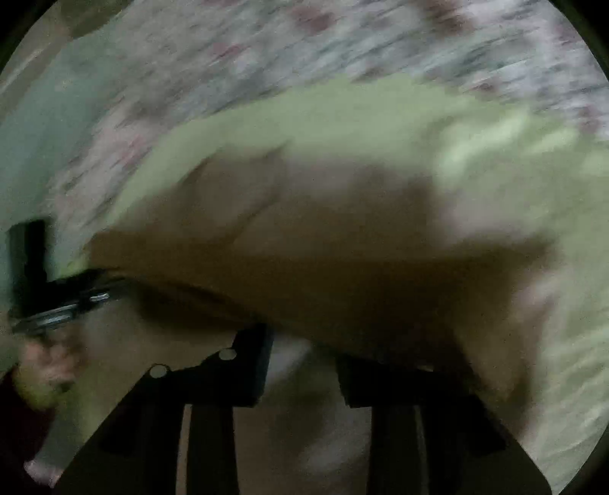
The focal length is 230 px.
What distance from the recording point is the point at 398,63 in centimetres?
16.7

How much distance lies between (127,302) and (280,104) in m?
0.288

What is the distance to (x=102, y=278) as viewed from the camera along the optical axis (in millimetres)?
202

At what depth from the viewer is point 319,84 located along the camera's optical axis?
8.99 inches

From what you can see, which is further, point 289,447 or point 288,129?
point 288,129

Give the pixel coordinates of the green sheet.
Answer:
[533,190]

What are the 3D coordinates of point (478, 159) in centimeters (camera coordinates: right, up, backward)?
(12.8, 6.8, -12.4)

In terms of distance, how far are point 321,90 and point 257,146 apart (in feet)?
0.330

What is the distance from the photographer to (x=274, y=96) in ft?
0.852

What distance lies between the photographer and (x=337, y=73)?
0.208m

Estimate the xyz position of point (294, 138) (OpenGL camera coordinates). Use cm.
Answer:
(-0.7, 10.7, -20.1)

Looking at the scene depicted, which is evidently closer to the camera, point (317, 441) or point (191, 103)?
point (317, 441)

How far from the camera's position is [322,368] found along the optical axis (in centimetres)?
12.2

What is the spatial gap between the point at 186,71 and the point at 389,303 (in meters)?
0.413

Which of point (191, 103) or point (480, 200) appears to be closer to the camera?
point (480, 200)

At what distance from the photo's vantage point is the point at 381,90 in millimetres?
185

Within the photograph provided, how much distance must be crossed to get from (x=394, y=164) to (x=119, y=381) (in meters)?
0.317

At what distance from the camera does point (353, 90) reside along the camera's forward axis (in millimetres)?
200
